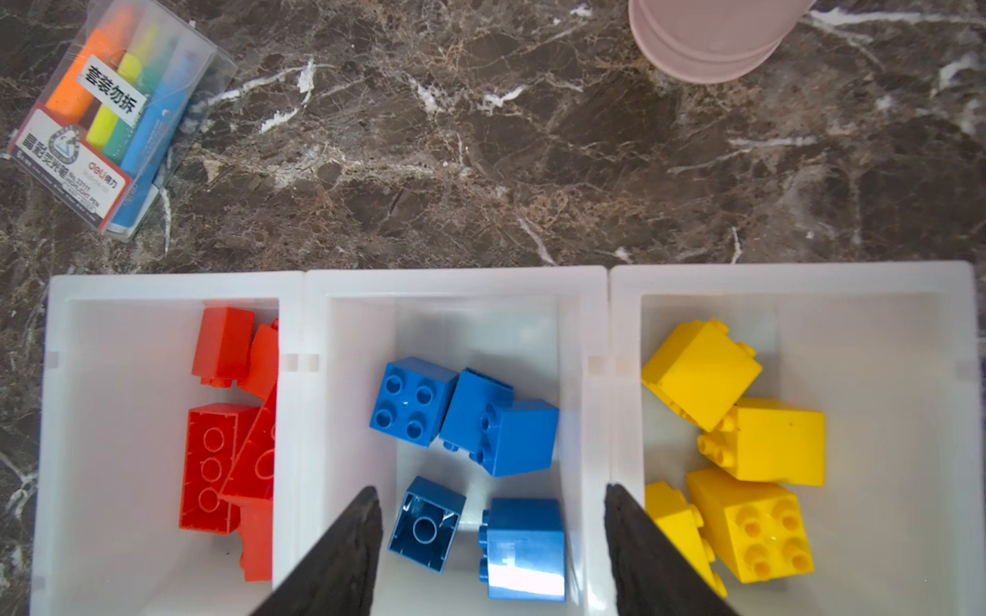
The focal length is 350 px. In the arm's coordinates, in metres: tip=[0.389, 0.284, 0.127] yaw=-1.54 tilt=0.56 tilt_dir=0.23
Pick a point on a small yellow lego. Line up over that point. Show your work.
Small yellow lego: at (765, 443)
Going straight down, the gripper lands at: (506, 428)
Error right in the image ≈ 0.121 m
Error up in the image ≈ -0.004 m
Image right, in the arm's axes = (cos(yaw), sin(yaw)) = (cos(-1.54), sin(-1.54)) = (0.031, -1.000)
Image up, in the arm's axes = (-sin(yaw), cos(yaw)) = (1.000, 0.031)
Move = error right × image right + error up × image up = 0.121 × (0.031, -1.000) + (-0.004) × (1.000, 0.031) = (0.000, -0.121) m
New position = tip + move = (0.389, 0.284) + (0.000, -0.121) = (0.389, 0.163) m
Length of the move = √(0.000² + (-0.121)²) = 0.121 m
Lined up before moving (within 0.02 m)? 0.121 ≥ 0.02, so no
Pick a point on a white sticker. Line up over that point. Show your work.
White sticker: at (100, 80)
Going straight down, the gripper lands at: (506, 428)
Error right in the image ≈ -0.264 m
Error up in the image ≈ 0.199 m
Image right, in the arm's axes = (cos(yaw), sin(yaw)) = (cos(-1.54), sin(-1.54)) = (0.031, -1.000)
Image up, in the arm's axes = (-sin(yaw), cos(yaw)) = (1.000, 0.031)
Move = error right × image right + error up × image up = -0.264 × (0.031, -1.000) + 0.199 × (1.000, 0.031) = (0.191, 0.270) m
New position = tip + move = (0.389, 0.284) + (0.191, 0.270) = (0.580, 0.554) m
Length of the move = √(0.191² + 0.270²) = 0.331 m
Lined up before moving (within 0.02 m)? 0.331 ≥ 0.02, so no
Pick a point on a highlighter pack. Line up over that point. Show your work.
Highlighter pack: at (114, 120)
Going straight down, the gripper lands at: (506, 428)
Error right in the image ≈ -0.256 m
Error up in the image ≈ 0.175 m
Image right, in the arm's axes = (cos(yaw), sin(yaw)) = (cos(-1.54), sin(-1.54)) = (0.031, -1.000)
Image up, in the arm's axes = (-sin(yaw), cos(yaw)) = (1.000, 0.031)
Move = error right × image right + error up × image up = -0.256 × (0.031, -1.000) + 0.175 × (1.000, 0.031) = (0.167, 0.261) m
New position = tip + move = (0.389, 0.284) + (0.167, 0.261) = (0.556, 0.545) m
Length of the move = √(0.167² + 0.261²) = 0.310 m
Lined up before moving (within 0.02 m)? 0.310 ≥ 0.02, so no
